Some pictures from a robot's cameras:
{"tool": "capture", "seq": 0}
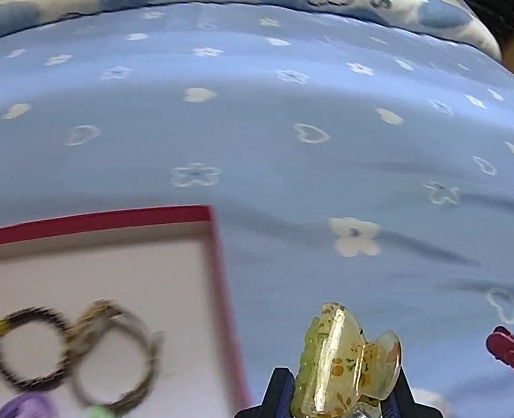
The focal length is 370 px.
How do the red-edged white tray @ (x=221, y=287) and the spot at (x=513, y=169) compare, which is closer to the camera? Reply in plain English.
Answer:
I'd say the red-edged white tray @ (x=221, y=287).
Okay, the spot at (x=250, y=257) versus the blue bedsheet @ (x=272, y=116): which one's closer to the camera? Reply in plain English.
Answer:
Pretty sure it's the spot at (x=250, y=257).
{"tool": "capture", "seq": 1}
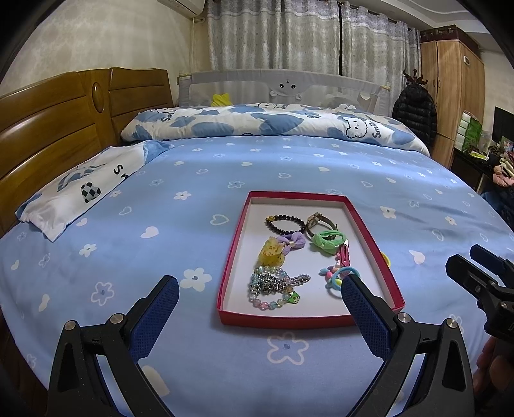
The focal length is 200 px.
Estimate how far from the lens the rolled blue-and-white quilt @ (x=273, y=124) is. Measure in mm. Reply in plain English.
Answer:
946 mm, roughly.
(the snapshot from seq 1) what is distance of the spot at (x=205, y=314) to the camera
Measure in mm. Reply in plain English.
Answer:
Around 201 mm.
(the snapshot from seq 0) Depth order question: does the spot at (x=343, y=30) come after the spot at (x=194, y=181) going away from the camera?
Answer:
Yes.
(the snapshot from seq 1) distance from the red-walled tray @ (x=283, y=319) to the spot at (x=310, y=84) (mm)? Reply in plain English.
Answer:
Roughly 1706 mm in a straight line.
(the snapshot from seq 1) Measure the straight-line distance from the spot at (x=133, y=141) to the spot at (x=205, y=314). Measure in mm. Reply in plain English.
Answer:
It comes to 1119 mm.
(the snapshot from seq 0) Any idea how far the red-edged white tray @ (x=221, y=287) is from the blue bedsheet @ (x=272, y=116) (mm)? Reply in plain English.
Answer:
Close to 242 mm.
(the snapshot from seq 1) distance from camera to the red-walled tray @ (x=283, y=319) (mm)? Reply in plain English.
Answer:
The depth is 175 mm.
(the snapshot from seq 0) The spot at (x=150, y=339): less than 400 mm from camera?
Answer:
Yes.
